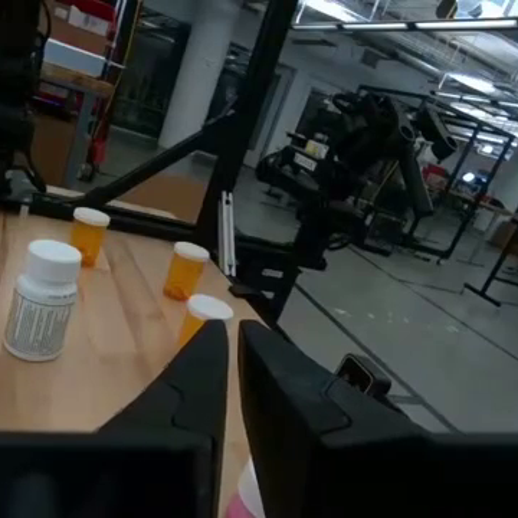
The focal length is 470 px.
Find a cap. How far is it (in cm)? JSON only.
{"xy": [55, 259], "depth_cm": 36.9}
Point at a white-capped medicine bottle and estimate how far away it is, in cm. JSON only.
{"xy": [45, 285], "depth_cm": 37.1}
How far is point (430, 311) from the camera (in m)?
4.208
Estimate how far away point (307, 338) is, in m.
2.805
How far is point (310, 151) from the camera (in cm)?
112.6
